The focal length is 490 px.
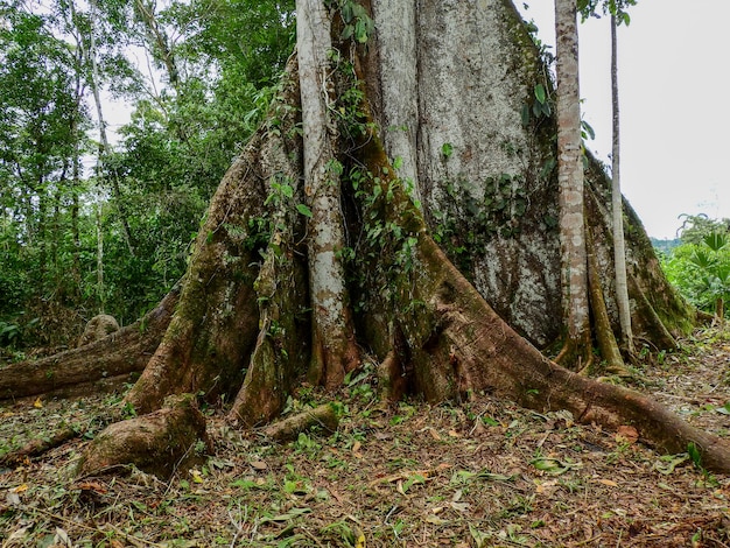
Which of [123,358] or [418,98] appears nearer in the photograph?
[123,358]

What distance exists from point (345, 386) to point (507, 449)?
5.45 ft

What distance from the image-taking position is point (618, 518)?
2383 mm

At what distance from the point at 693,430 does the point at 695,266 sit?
7519 mm

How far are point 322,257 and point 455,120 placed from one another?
244cm

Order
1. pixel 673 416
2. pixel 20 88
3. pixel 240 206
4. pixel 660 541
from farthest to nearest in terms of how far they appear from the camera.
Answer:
pixel 20 88, pixel 240 206, pixel 673 416, pixel 660 541

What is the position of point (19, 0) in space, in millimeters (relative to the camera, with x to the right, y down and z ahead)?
(-9139, -7228, 12820)

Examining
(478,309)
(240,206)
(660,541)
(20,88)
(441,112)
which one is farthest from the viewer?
(20,88)

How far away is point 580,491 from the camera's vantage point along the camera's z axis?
267cm

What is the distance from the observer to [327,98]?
4.96 m

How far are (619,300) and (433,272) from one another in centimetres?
212

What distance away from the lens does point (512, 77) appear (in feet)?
18.4

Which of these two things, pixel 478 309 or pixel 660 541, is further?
pixel 478 309

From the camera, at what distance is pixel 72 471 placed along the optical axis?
2.69 m

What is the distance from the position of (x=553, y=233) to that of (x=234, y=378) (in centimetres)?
359

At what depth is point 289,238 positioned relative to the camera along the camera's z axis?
4.71 meters

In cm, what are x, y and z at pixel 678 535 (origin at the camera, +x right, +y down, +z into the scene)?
(141, 118, 218)

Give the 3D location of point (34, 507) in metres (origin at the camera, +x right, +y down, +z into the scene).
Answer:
(-1.58, 1.12, 2.32)

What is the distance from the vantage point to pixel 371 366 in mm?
4547

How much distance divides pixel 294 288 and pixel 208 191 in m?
5.02

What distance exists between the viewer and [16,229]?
9.89m

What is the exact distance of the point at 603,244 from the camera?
5.26 meters
